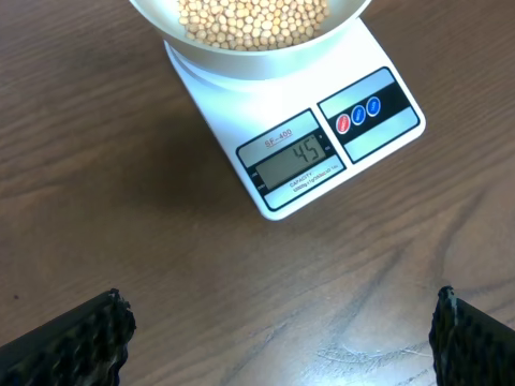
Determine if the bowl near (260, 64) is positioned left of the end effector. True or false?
true
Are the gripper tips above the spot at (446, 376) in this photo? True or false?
True.
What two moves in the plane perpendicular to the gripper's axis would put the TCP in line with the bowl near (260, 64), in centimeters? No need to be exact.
Move 1 cm left and 5 cm up.
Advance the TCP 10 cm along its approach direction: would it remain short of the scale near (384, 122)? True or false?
true
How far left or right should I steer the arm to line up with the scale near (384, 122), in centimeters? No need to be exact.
Looks like 8 cm right.
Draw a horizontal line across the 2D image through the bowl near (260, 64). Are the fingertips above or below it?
The fingertips appear below the bowl near (260, 64) in the 2D image.
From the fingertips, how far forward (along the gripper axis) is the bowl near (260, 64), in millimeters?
About 148 mm, forward only.
